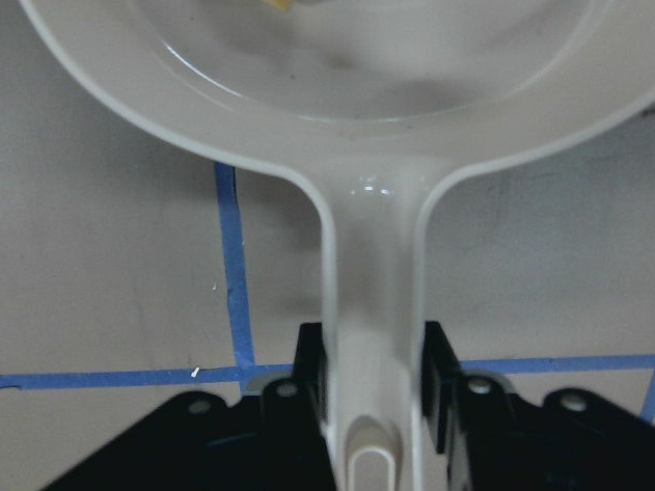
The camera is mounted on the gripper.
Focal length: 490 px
In three-dimensional space, how far apart are point (402,263) and point (475,292)? Reply in plain English.

4.4 inches

In three-dimensional space, how far apart are point (141,54) and point (340,125)? Reply in plain English.

3.0 inches

In three-dimensional space, how far apart are point (288,245) and point (55,401)? Reply in plain English.

6.1 inches

Where along the depth axis is point (340,125), counting from the camera? Reply in plain English.

Looks like 7.6 inches.

